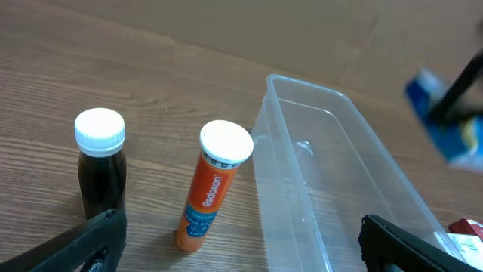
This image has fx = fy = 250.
**Which side of the dark bottle at (99, 122) would you tap to send it toward the middle of the picture, left or right?**
left

**Which direction in the picture, right or left, would the dark bottle at (99, 122) travel if it were pushed directly away from the gripper?**
left

**After turning this image 90 degrees to the left, is the container at (330, 178) in the bottom or top half?**
top

